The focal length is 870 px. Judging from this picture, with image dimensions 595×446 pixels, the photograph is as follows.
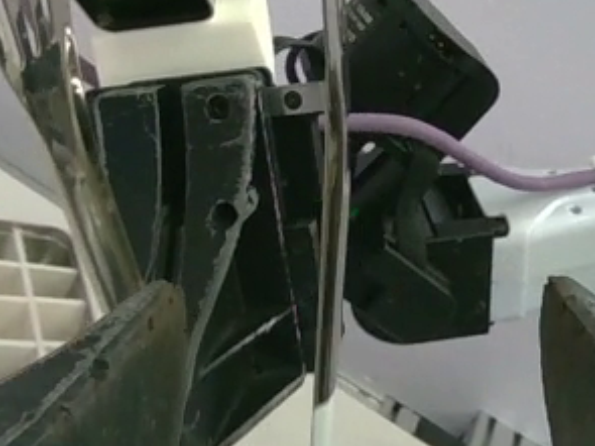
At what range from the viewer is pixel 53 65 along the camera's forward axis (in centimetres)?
19.1

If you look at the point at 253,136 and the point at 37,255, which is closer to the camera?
the point at 253,136

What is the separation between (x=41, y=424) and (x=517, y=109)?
72.1 centimetres

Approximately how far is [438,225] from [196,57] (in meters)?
0.145

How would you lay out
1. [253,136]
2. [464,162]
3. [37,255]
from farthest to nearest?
[37,255]
[464,162]
[253,136]

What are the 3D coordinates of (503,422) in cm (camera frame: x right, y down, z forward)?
(21.3, 20.5, 89.0)

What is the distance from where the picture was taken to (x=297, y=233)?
275 mm

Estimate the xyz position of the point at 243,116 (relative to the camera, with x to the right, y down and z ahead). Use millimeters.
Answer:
(-15, -32, 257)

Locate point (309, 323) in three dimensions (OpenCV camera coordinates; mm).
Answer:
(5, 32, 282)

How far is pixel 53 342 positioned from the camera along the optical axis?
65.8cm

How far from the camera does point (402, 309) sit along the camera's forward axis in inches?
14.72

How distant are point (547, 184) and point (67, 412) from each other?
13.35 inches

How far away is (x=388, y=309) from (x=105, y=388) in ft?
0.904

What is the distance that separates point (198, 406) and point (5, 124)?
80.2cm

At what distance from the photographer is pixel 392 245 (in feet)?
1.187

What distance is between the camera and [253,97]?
0.257 meters

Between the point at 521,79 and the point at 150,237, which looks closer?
the point at 150,237

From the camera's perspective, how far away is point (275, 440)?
0.735 metres

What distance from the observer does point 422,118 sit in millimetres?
357

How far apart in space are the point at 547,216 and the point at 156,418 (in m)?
0.294

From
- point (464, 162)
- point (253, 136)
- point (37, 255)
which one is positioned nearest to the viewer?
point (253, 136)

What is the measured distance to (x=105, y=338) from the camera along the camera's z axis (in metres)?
0.115
